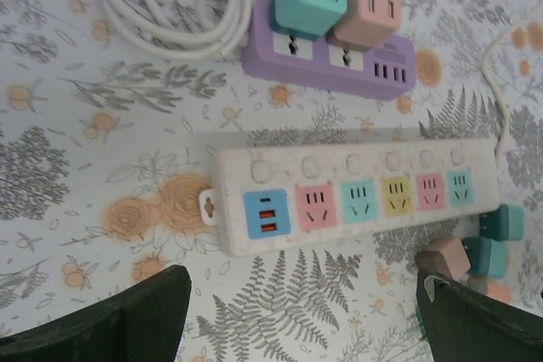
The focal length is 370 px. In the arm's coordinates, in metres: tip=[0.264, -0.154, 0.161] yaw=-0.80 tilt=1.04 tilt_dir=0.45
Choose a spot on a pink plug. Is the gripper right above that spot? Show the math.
Pink plug: at (370, 15)
Where the gripper would land: (210, 266)
Offset right in the picture ≈ 0.089 m
Offset up in the picture ≈ 0.180 m
Picture right, in the arm's axes = (cos(yaw), sin(yaw)) = (cos(-0.80), sin(-0.80)) = (0.697, -0.717)
Picture up, in the arm's axes = (-sin(yaw), cos(yaw)) = (0.717, 0.697)
Move = offset right × picture right + offset up × picture up = 0.089 × (0.697, -0.717) + 0.180 × (0.717, 0.697) = (0.191, 0.062) m
New position = tip + move = (0.264, -0.154) + (0.191, 0.062) = (0.455, -0.092) m
Distance to move = √(0.191² + 0.062²) = 0.201 m
Lined up (within 0.02 m)? 0.201 ≥ 0.02, so no
